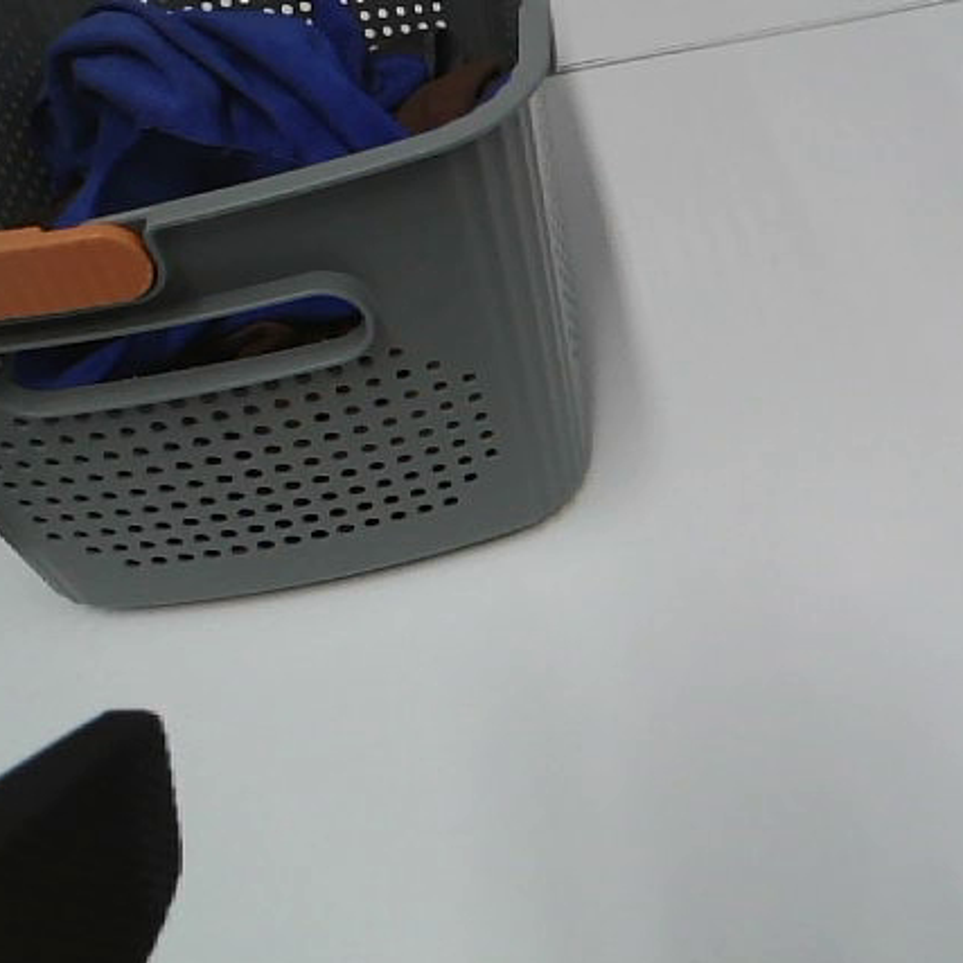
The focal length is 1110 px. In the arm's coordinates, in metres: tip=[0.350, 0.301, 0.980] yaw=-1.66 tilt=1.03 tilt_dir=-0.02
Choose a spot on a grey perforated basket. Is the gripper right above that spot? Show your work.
Grey perforated basket: pixel (283, 465)
Where the gripper would land: below the image
Gap right in the image ≈ -0.135 m
Gap up in the image ≈ 0.204 m
Image right, in the arm's axes = (cos(yaw), sin(yaw)) = (cos(-1.66), sin(-1.66)) = (-0.089, -0.996)
Image up, in the arm's axes = (-sin(yaw), cos(yaw)) = (0.996, -0.089)
Move = gap right × image right + gap up × image up = -0.135 × (-0.089, -0.996) + 0.204 × (0.996, -0.089) = (0.215, 0.116) m
New position = tip + move = (0.350, 0.301) + (0.215, 0.116) = (0.565, 0.417) m
Length of the move = √(0.215² + 0.116²) = 0.244 m
Lined up (within 0.02 m)? 0.244 ≥ 0.02, so no
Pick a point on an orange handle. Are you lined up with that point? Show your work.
Orange handle: pixel (23, 271)
Where the gripper would land: below the image
Gap right in the image ≈ -0.167 m
Gap up in the image ≈ 0.187 m
Image right, in the arm's axes = (cos(yaw), sin(yaw)) = (cos(-1.66), sin(-1.66)) = (-0.089, -0.996)
Image up, in the arm's axes = (-sin(yaw), cos(yaw)) = (0.996, -0.089)
Move = gap right × image right + gap up × image up = -0.167 × (-0.089, -0.996) + 0.187 × (0.996, -0.089) = (0.201, 0.150) m
New position = tip + move = (0.350, 0.301) + (0.201, 0.150) = (0.551, 0.451) m
Length of the move = √(0.201² + 0.150²) = 0.251 m
Lined up (within 0.02 m)? 0.251 ≥ 0.02, so no
